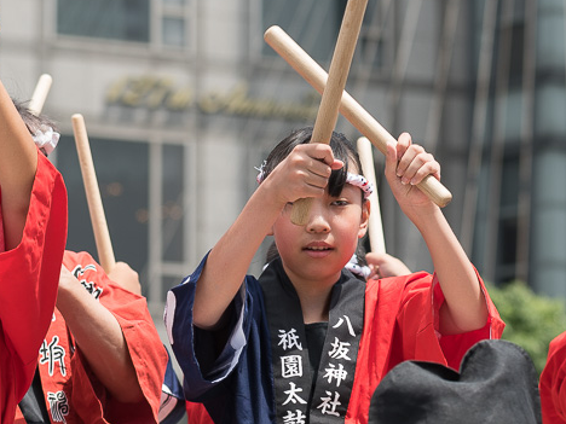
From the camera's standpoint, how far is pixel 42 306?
601 centimetres

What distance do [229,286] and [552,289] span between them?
28.0m

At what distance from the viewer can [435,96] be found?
122 ft

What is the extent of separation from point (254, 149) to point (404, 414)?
30170 millimetres

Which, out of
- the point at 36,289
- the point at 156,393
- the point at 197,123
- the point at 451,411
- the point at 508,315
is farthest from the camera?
the point at 197,123

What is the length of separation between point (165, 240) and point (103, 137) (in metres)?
1.03

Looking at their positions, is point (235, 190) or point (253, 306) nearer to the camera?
point (253, 306)

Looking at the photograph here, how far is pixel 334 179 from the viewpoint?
6.32 m

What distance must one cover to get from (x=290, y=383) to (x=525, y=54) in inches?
1158

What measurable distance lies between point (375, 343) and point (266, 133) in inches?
1107

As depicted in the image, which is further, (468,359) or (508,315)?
(508,315)

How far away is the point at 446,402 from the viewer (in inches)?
170

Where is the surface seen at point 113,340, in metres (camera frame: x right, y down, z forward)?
(-0.30, 0.23, 6.89)

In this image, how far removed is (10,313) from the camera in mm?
5973

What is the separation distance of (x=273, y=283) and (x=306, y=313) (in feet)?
0.31

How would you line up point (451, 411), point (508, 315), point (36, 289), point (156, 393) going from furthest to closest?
point (508, 315) > point (156, 393) > point (36, 289) > point (451, 411)

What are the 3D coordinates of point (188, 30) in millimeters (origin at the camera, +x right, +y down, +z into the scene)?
(-838, -1602, 34432)

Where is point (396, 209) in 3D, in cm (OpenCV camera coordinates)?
(97, -2, 3350)

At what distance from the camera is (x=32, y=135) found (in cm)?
664

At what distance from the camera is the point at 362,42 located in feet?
117

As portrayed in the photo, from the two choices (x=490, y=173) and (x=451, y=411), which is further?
(x=490, y=173)

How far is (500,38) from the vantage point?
36.4m

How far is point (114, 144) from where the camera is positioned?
33.3 m
